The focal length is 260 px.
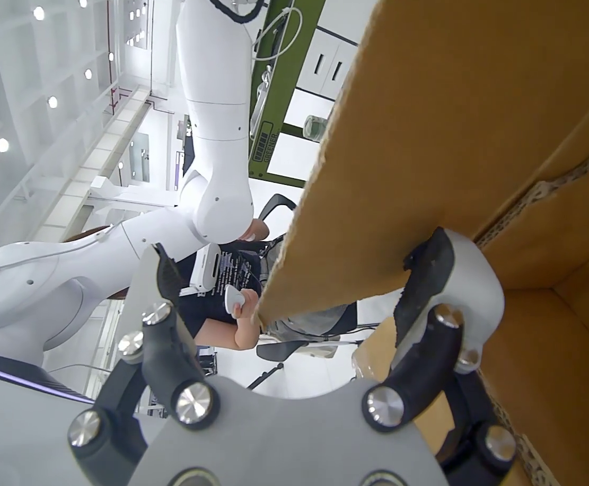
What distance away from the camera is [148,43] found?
4.89m

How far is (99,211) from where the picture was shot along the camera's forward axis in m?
4.46

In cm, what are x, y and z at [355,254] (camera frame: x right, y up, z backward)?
(2.7, -0.5, -11.5)

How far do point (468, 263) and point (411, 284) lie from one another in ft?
0.08

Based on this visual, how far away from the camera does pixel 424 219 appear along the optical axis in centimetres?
10.6

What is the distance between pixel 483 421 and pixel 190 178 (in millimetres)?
412

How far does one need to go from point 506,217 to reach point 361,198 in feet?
0.29

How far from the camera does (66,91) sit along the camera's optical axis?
4.26 metres

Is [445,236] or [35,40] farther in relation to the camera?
[35,40]

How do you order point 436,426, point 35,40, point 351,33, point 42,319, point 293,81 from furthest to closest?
point 35,40 > point 351,33 > point 293,81 > point 42,319 > point 436,426

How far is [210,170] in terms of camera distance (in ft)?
1.15

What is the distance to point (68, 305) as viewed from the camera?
1.081 ft

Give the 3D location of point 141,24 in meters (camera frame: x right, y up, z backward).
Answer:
(-3.130, 4.448, -4.654)

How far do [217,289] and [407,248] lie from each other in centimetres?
79.0

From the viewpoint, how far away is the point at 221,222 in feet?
1.31

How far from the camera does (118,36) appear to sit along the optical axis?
472.6 centimetres

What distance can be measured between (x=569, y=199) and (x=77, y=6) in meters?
6.95

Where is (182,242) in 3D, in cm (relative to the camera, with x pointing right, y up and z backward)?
(-17.6, 0.1, -39.4)

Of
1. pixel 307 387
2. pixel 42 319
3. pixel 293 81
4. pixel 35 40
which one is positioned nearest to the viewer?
pixel 42 319

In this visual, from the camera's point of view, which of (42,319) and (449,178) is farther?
(42,319)

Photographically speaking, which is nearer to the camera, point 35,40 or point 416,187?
point 416,187

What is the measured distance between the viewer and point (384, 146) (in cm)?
7.7

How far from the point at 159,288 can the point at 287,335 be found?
77.7cm
